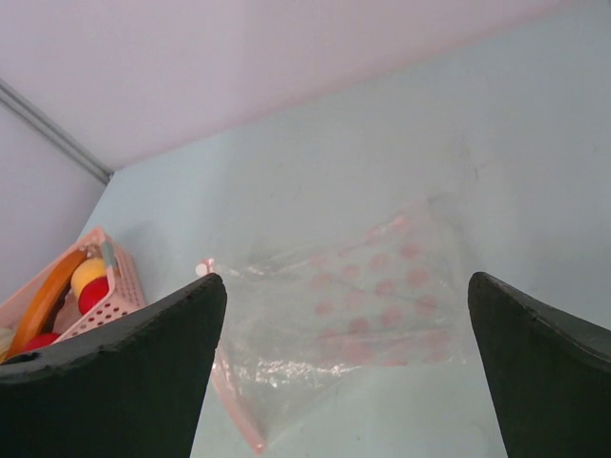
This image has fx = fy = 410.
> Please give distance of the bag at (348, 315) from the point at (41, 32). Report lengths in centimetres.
roughly 79.3 cm
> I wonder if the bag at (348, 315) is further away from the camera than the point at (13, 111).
No
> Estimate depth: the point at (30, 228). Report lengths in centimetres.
Depth: 94.3 cm.
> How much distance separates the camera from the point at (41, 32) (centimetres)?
81.9 cm or so.
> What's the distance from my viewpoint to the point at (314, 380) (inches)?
Roughly 18.3 in.
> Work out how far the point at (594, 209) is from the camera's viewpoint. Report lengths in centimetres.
The camera is 41.4 cm from the point at (594, 209).
